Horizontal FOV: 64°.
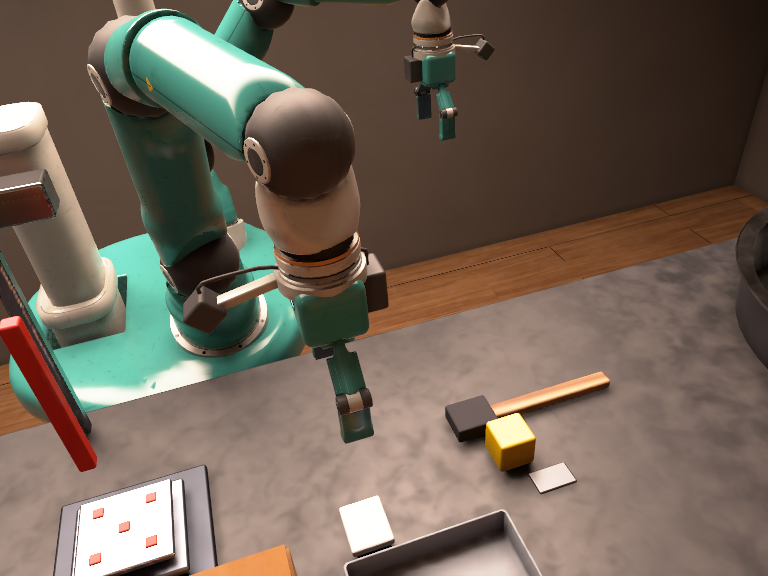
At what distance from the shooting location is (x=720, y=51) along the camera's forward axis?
257.9 centimetres

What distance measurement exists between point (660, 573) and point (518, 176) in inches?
84.69

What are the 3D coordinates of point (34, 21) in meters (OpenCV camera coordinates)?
(-1.011, -0.771, 1.779)

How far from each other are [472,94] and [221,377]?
177.3 cm

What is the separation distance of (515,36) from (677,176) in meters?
1.169

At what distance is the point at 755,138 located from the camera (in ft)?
9.368

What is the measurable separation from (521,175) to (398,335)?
184.5 cm

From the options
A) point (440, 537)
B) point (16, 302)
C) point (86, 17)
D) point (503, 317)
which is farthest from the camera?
point (86, 17)

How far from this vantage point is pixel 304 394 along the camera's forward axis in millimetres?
858

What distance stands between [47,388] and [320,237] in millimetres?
290

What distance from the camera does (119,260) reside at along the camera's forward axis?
1216mm

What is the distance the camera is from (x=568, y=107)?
2.499m

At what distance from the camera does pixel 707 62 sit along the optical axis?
258.9 cm

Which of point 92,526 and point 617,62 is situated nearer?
point 92,526

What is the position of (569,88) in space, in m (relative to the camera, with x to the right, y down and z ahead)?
(0.739, -0.795, 2.452)

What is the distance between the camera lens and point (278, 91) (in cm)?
41.3

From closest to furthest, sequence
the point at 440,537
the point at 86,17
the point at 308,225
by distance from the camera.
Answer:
the point at 308,225 < the point at 440,537 < the point at 86,17

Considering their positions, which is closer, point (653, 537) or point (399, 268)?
point (653, 537)

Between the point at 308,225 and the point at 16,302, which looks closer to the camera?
the point at 308,225

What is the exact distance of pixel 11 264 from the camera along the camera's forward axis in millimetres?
2147

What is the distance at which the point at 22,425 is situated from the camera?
2087mm

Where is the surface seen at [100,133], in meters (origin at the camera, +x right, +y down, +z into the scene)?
(-0.922, -0.503, 2.001)

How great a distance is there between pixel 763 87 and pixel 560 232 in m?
1.100
